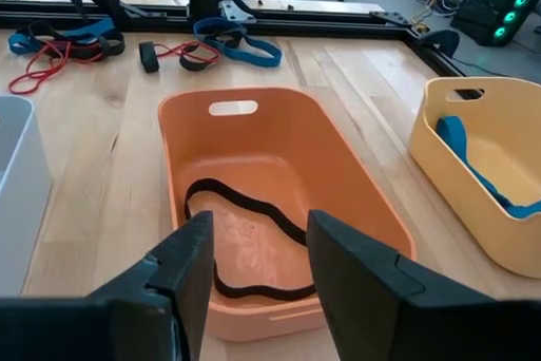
Would lifting the yellow basket at <513, 119> straight up in the picture leave it on the right side of the image?
[1] yes [2] no

1

If the hand sits mid-frame, which side of it, right or left, has more room to spare because of the yellow basket at <513, 119>?
[1] right [2] left

2

